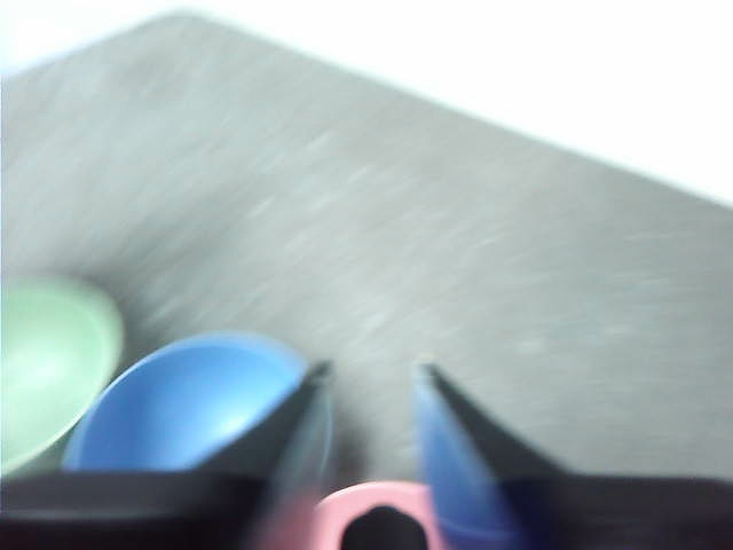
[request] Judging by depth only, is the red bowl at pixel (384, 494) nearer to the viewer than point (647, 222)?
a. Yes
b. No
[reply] a
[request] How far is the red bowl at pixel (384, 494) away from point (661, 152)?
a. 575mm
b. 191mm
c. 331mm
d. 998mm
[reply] a
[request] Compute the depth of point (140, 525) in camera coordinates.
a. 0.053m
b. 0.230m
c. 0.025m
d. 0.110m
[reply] a
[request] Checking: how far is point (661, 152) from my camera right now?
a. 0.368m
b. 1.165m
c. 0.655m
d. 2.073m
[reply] c
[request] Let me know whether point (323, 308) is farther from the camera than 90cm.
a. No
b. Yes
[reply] a
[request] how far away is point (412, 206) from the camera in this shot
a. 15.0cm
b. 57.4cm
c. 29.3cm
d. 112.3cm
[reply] b
